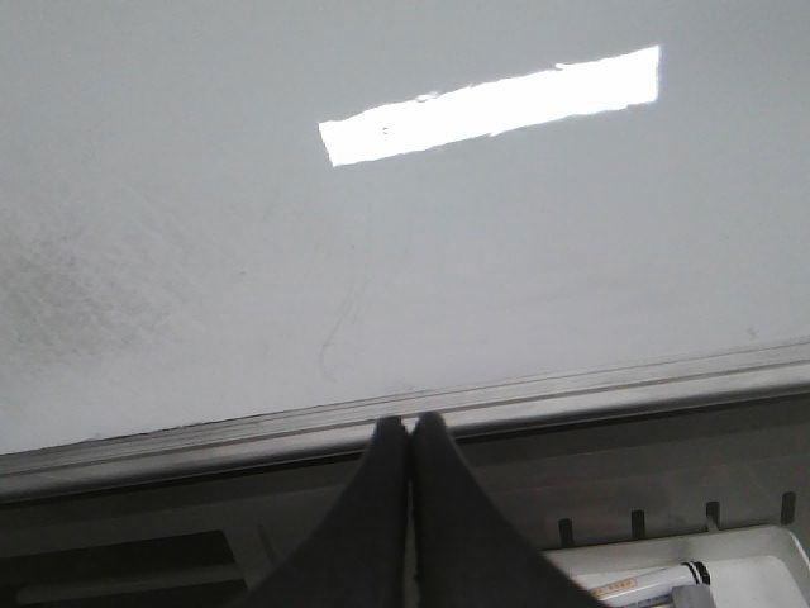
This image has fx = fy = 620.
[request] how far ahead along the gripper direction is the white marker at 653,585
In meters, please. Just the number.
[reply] 0.16
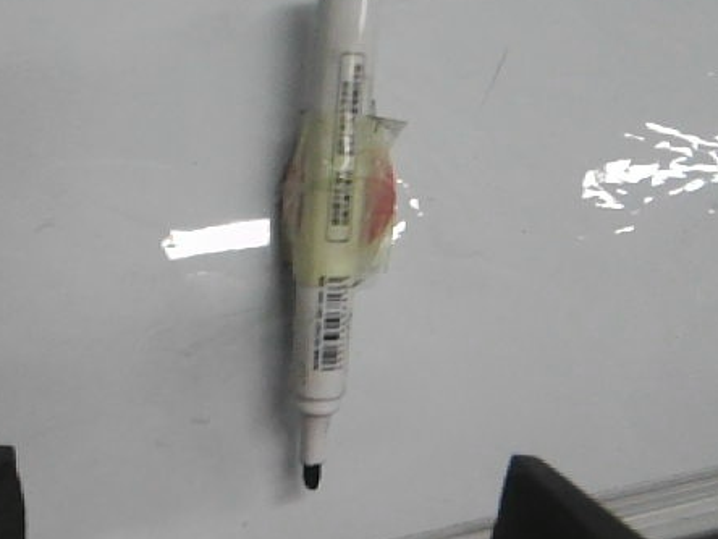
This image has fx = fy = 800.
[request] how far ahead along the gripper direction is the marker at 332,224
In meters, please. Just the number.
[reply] 0.09
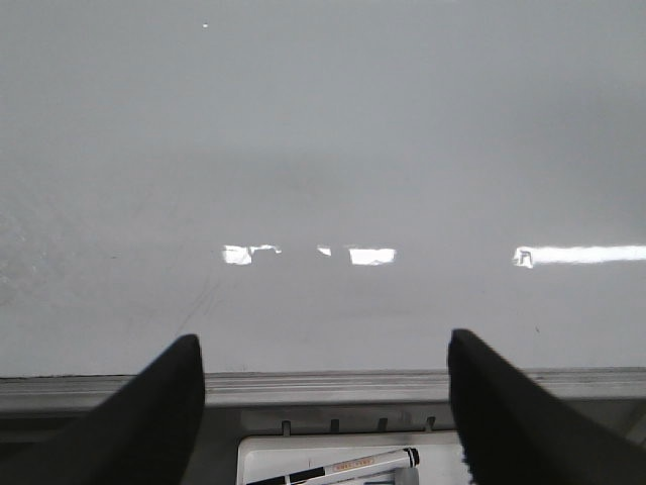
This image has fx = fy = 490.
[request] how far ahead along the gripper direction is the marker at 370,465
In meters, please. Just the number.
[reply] 0.22
